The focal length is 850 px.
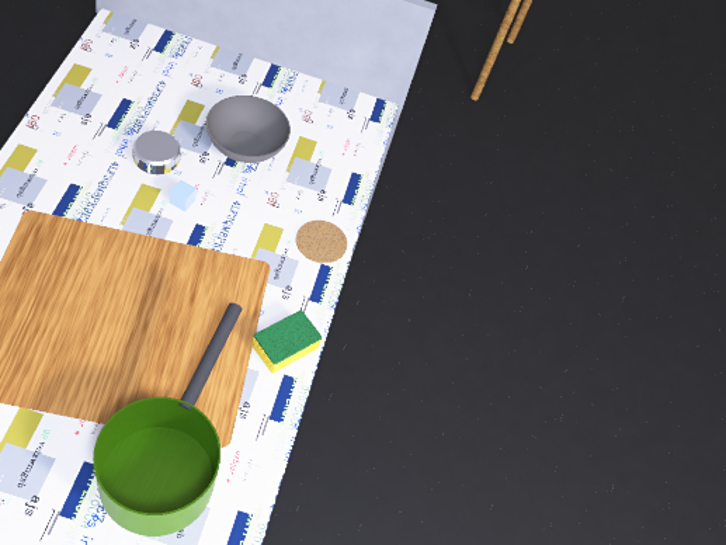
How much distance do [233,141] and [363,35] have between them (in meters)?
0.329

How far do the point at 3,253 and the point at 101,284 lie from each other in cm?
16.9

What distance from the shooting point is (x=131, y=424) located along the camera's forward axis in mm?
1237

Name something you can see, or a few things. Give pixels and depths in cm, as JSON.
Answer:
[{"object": "block", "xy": [183, 195], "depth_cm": 149.1}, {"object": "sponge", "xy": [287, 342], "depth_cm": 136.5}, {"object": "coaster", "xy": [322, 242], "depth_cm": 153.5}, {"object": "can", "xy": [156, 152], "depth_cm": 153.3}]

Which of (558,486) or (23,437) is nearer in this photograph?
(23,437)

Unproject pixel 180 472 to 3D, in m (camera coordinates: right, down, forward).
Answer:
(-0.266, 0.291, 1.244)

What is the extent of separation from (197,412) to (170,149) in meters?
0.550

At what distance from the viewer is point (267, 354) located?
1347mm

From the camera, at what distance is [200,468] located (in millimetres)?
1254

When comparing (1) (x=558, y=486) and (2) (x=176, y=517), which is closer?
(2) (x=176, y=517)

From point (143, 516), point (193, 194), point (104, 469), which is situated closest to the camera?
point (143, 516)

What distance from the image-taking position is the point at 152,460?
124.6 centimetres

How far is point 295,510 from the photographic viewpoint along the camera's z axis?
6.656 ft

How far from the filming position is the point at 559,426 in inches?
90.91

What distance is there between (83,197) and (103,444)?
1.623 ft

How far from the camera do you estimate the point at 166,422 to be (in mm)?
1264

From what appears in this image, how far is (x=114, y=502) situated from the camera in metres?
1.111

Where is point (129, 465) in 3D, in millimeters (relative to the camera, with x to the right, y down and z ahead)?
(-337, 279, 1235)
